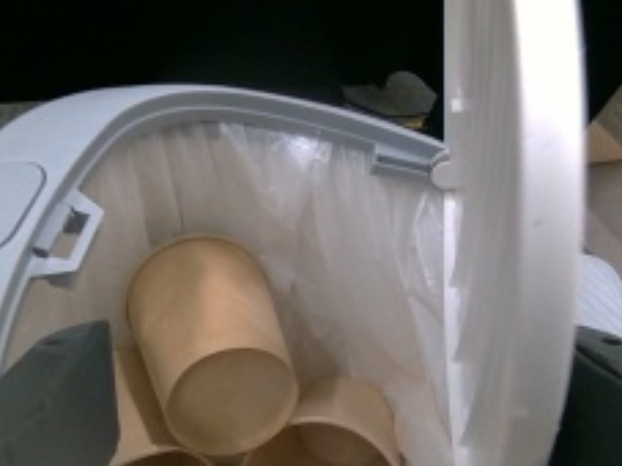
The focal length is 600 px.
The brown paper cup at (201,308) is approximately 5.6 cm in width.
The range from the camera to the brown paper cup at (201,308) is 24.1 cm.
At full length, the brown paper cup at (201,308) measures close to 9.9 cm.
